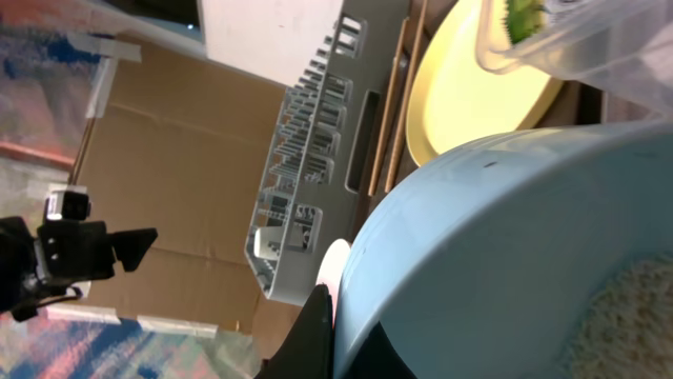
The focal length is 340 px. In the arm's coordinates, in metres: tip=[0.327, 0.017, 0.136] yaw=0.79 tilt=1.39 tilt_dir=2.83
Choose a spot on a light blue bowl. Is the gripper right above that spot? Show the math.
Light blue bowl: at (498, 237)
Spot straight below the gripper: (539, 339)
Error right in the image ≈ 0.019 m, ignoring height (the point only appears left of the landing spot because of the viewpoint)
Error up in the image ≈ 0.025 m
Image right, in the arm's axes = (cos(yaw), sin(yaw)) = (cos(0.79), sin(0.79)) = (0.704, 0.710)
Image up, in the arm's axes = (-sin(yaw), cos(yaw)) = (-0.710, 0.704)
Move = error right × image right + error up × image up = 0.019 × (0.704, 0.710) + 0.025 × (-0.710, 0.704) = (-0.004, 0.031) m
Target = tip + move = (0.327, 0.017) + (-0.004, 0.031) = (0.323, 0.048) m
Distance to move = √((-0.004)² + 0.031²) = 0.031 m
Lined up (within 0.02 m)? 0.031 ≥ 0.02, so no
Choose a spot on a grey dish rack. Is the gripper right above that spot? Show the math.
Grey dish rack: at (311, 177)
Spot straight below the gripper: (539, 339)
Error right in the image ≈ -0.261 m
Error up in the image ≈ 0.262 m
Image right, in the arm's axes = (cos(yaw), sin(yaw)) = (cos(0.79), sin(0.79)) = (0.704, 0.710)
Image up, in the arm's axes = (-sin(yaw), cos(yaw)) = (-0.710, 0.704)
Move = error right × image right + error up × image up = -0.261 × (0.704, 0.710) + 0.262 × (-0.710, 0.704) = (-0.370, -0.001) m
Target = tip + move = (0.327, 0.017) + (-0.370, -0.001) = (-0.043, 0.016) m
Distance to move = √((-0.370)² + (-0.001)²) = 0.370 m
Lined up (within 0.02 m)? 0.370 ≥ 0.02, so no
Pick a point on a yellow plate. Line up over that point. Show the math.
Yellow plate: at (470, 103)
Spot straight below the gripper: (539, 339)
Error right in the image ≈ -0.047 m
Error up in the image ≈ 0.211 m
Image right, in the arm's axes = (cos(yaw), sin(yaw)) = (cos(0.79), sin(0.79)) = (0.704, 0.710)
Image up, in the arm's axes = (-sin(yaw), cos(yaw)) = (-0.710, 0.704)
Move = error right × image right + error up × image up = -0.047 × (0.704, 0.710) + 0.211 × (-0.710, 0.704) = (-0.183, 0.115) m
Target = tip + move = (0.327, 0.017) + (-0.183, 0.115) = (0.144, 0.132) m
Distance to move = √((-0.183)² + 0.115²) = 0.216 m
Lined up before moving (within 0.02 m)? 0.216 ≥ 0.02, so no
